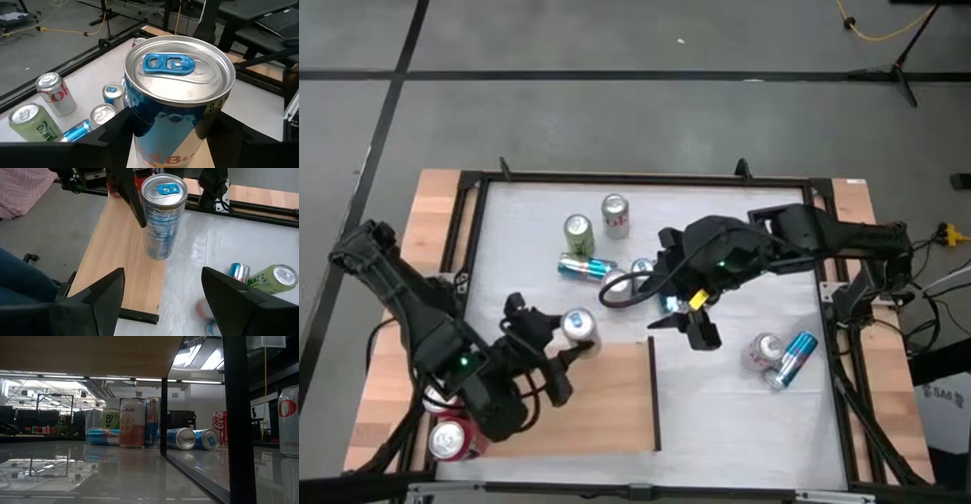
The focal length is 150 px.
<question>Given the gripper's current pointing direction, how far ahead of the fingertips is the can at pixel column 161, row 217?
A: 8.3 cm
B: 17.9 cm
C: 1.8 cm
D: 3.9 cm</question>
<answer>A</answer>
